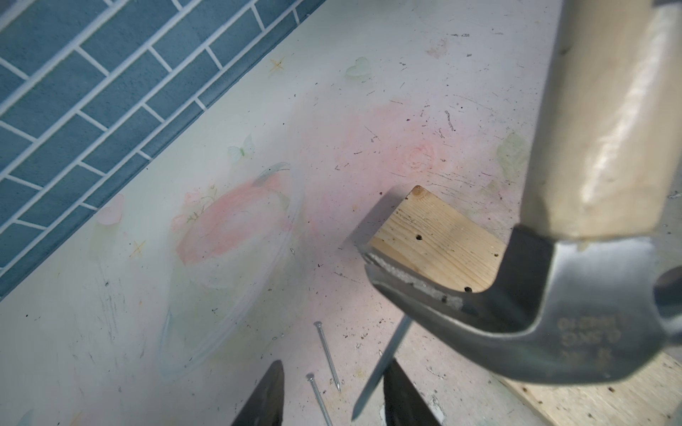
(1) Does reaching the handle @ (607, 144) mean moving the hand left or right?
Solution: right
(2) In the wrist camera, up or down from the end effector centerline, how far is the handle @ (607, 144)? Give it in cm. Round it.
Solution: up by 8
